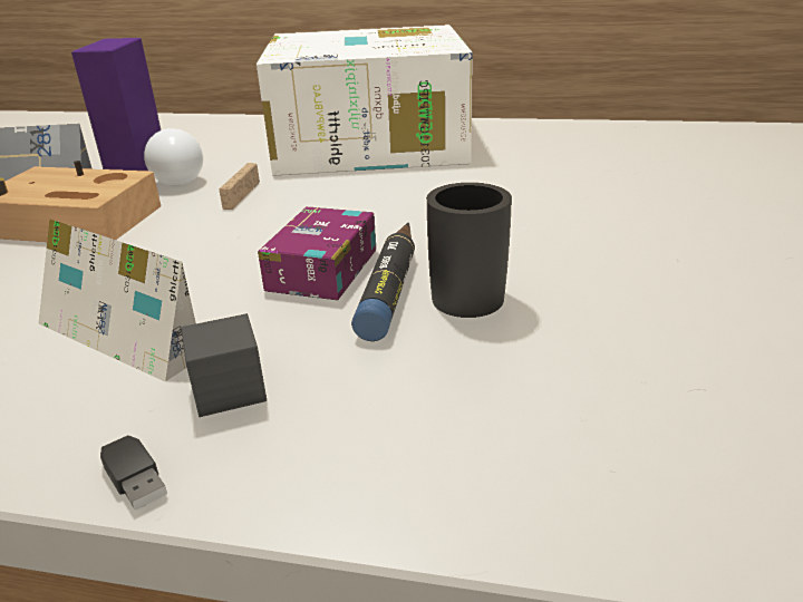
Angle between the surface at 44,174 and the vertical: 90 degrees
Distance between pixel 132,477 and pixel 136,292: 98 millimetres
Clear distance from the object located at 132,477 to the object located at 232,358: 26 millimetres
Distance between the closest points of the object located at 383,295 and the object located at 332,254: 9 millimetres
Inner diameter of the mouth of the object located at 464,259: 33 millimetres
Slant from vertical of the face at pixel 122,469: 89 degrees
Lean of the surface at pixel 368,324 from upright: 0 degrees
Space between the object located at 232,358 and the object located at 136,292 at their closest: 10 millimetres
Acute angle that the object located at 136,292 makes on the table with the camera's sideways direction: 33 degrees
